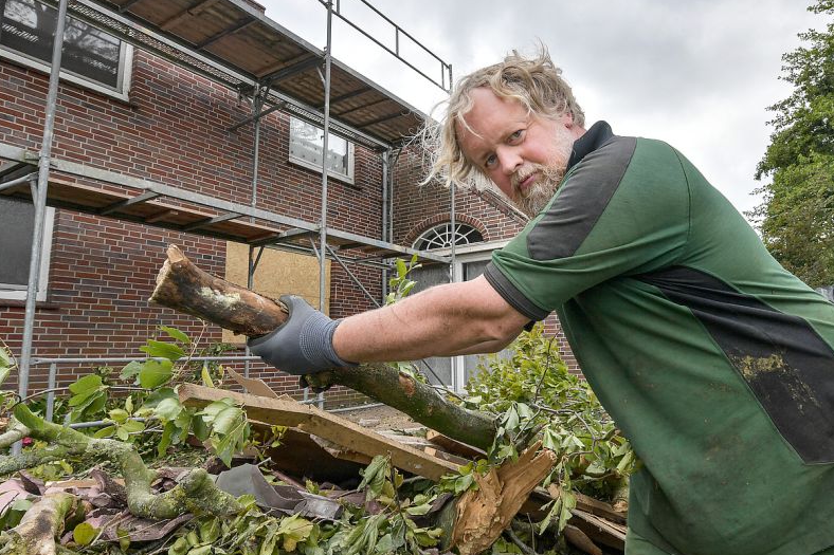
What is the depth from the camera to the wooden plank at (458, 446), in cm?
237.3
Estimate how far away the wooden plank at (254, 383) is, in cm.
217.8
